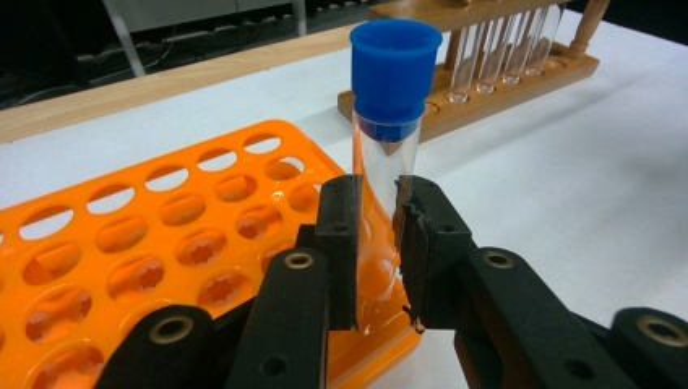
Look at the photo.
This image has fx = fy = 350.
**Question:** The blue cap @ [395, 44] doesn't move. Which way, right or left, does the orange plastic rack @ [161, 235] need to travel in the image to reach it?
**Answer:** right

**Question:** With the camera as the reference point, is the blue cap @ [395, 44] closer or farther than the orange plastic rack @ [161, 235]?
**Answer:** closer

**Question:** To get the blue cap @ [395, 44] onto the orange plastic rack @ [161, 235], is the required image direction down or up?
**Answer:** down

**Question:** Is the blue cap @ [395, 44] wider than 3 cm across?
**Answer:** nope

